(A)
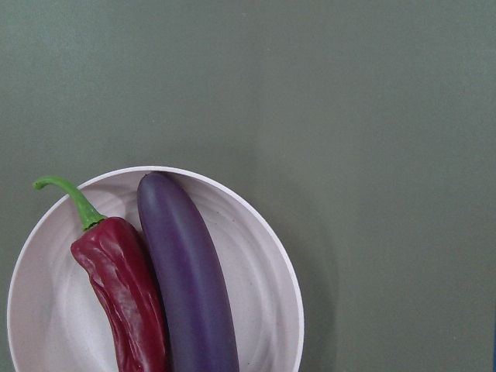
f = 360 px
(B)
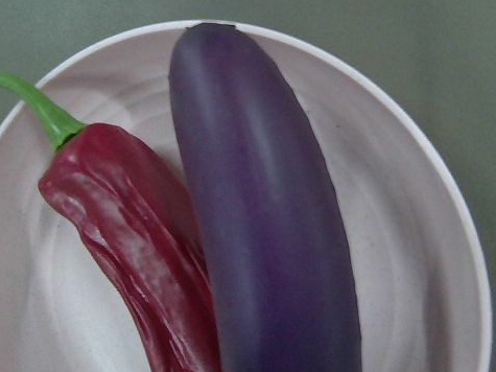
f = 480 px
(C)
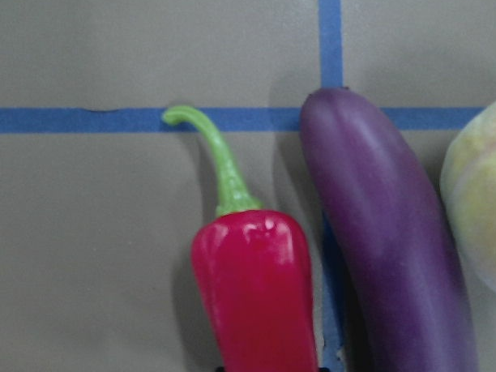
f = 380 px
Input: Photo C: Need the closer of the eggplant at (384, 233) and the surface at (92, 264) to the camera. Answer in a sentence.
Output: From the camera's viewpoint, the closer of the eggplant at (384, 233) and the surface at (92, 264) is the eggplant at (384, 233).
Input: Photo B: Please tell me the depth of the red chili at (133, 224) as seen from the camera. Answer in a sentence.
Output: The camera is separated from the red chili at (133, 224) by 16.2cm.
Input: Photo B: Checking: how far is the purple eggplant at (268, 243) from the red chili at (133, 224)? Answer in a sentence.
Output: The distance of the purple eggplant at (268, 243) from the red chili at (133, 224) is about 6.5cm.
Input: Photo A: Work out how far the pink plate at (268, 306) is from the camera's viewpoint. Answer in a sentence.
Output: By my estimate, the pink plate at (268, 306) is 24.3cm from the camera.
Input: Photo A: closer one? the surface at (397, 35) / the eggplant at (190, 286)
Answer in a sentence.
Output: Out of the surface at (397, 35) and the eggplant at (190, 286), closest to the camera is the eggplant at (190, 286).
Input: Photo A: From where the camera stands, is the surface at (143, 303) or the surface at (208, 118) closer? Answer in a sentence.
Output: The nearer to the camera, of the surface at (143, 303) and the surface at (208, 118), is the surface at (143, 303).
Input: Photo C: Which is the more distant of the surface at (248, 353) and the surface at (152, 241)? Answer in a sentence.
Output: Between the surface at (152, 241) and the surface at (248, 353), the one that lies farther from the camera is the surface at (152, 241).
